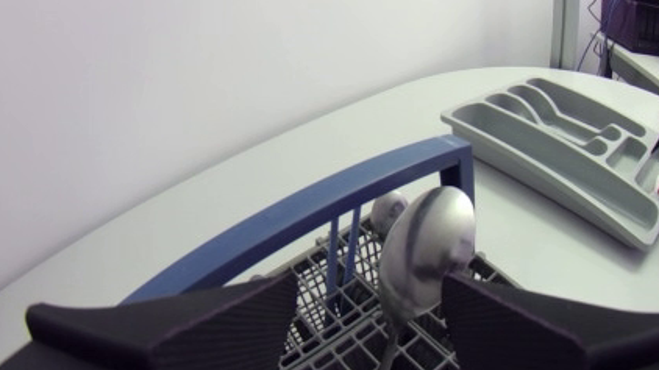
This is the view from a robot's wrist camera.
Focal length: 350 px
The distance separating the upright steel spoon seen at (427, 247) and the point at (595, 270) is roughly 30 centimetres.
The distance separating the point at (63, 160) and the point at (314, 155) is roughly 45 centimetres.
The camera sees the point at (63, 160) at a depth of 48 centimetres.
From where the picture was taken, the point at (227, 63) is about 59 centimetres away.
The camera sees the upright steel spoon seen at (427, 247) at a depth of 14 centimetres.
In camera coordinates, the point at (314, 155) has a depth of 59 centimetres.
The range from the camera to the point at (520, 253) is 34 centimetres.
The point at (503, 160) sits 44 centimetres from the camera.
